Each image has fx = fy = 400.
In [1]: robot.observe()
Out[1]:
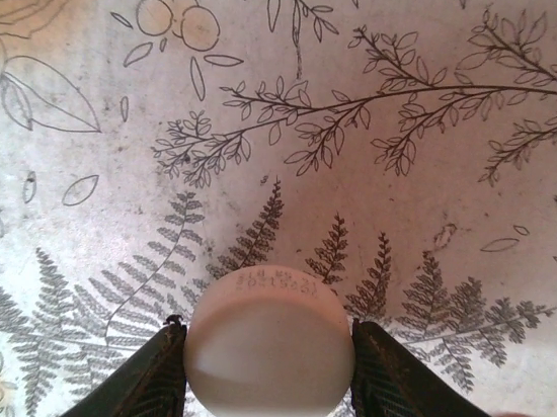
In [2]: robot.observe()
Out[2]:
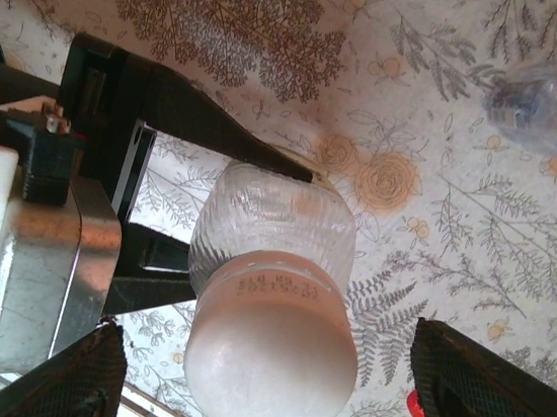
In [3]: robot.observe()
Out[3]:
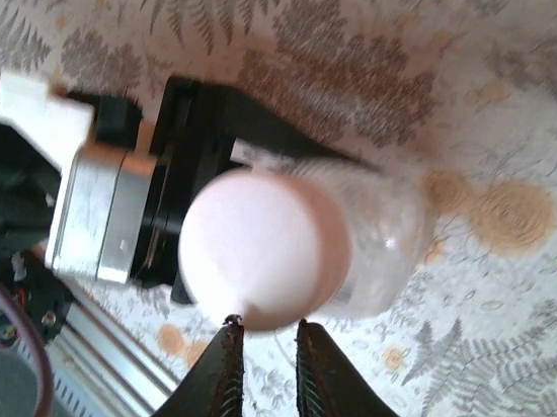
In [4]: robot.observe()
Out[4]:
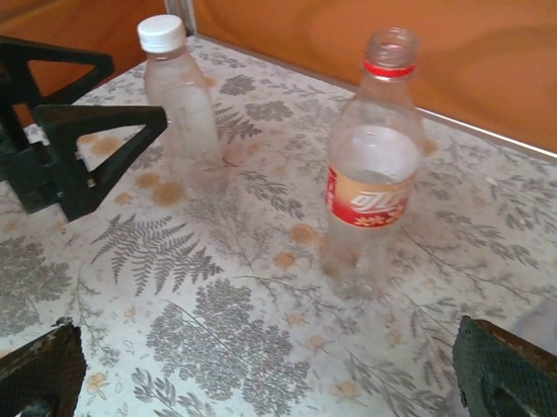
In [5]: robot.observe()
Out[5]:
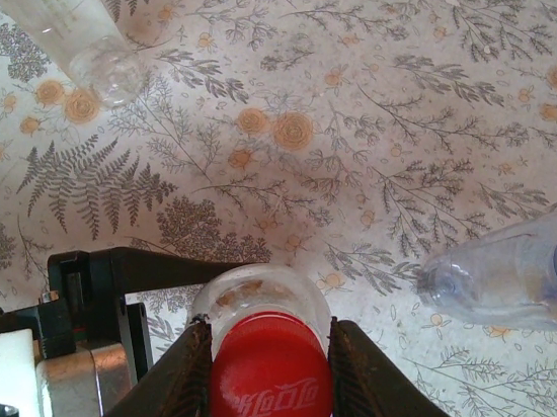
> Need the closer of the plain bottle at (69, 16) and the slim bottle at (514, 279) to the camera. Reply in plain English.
Of the two, the plain bottle at (69, 16) and the slim bottle at (514, 279), the one nearest the camera is the slim bottle.
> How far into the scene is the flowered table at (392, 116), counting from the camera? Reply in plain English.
Seen from the camera, the flowered table at (392, 116) lies at a depth of 0.373 m.
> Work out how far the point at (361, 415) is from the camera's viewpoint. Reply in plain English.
The estimated depth of the point at (361, 415) from the camera is 0.067 m.
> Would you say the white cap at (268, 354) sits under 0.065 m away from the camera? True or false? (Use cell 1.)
false
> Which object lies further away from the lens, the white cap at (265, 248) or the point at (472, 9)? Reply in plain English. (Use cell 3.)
Checking the white cap at (265, 248) against the point at (472, 9), the farther from the camera turns out to be the point at (472, 9).
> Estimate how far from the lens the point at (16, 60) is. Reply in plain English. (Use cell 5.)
The range from the camera to the point at (16, 60) is 0.407 m.
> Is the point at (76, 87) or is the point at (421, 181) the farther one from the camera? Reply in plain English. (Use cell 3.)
Between the point at (421, 181) and the point at (76, 87), the one that lies farther from the camera is the point at (76, 87).
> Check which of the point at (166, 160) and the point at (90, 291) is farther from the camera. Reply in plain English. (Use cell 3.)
Comparing how far the point at (166, 160) and the point at (90, 291) are from the camera, the farther is the point at (90, 291).
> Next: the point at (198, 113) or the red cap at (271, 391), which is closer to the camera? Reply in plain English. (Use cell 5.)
From the camera's viewpoint, the closer of the point at (198, 113) and the red cap at (271, 391) is the red cap at (271, 391).
